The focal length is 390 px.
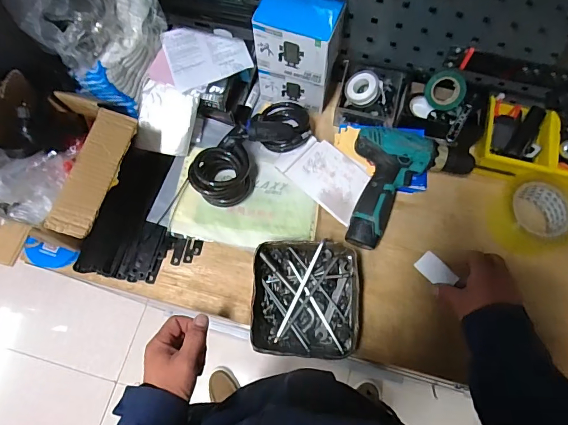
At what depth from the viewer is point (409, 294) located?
60.7 centimetres

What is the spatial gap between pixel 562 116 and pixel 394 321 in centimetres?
41.5

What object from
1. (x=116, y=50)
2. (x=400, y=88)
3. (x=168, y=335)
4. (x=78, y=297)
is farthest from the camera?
(x=78, y=297)

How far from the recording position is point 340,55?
669 mm

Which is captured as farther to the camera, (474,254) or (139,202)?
(139,202)

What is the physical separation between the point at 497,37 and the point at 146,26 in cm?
52.5

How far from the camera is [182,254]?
0.63 m

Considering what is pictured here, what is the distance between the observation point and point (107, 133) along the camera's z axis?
1.812 ft

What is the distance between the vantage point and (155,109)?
2.067 ft

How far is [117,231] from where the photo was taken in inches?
24.56

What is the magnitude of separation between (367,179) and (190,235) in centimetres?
29.9

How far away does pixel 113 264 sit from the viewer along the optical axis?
24.02 inches

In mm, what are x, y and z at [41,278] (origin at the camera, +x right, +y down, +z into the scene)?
(-907, 248, 1463)

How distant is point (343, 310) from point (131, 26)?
21.22 inches

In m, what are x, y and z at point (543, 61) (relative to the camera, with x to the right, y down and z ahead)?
(0.386, -0.225, 0.583)

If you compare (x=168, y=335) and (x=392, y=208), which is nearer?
(x=168, y=335)

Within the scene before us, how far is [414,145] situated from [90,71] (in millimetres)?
502

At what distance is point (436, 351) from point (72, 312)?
51.95 inches

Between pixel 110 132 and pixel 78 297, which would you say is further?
pixel 78 297

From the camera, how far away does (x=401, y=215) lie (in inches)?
25.63

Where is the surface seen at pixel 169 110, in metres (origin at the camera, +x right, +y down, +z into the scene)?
(-0.185, -0.165, 0.631)

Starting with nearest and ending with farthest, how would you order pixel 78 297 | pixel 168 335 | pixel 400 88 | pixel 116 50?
pixel 168 335
pixel 116 50
pixel 400 88
pixel 78 297

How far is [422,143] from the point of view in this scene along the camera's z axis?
0.61 m
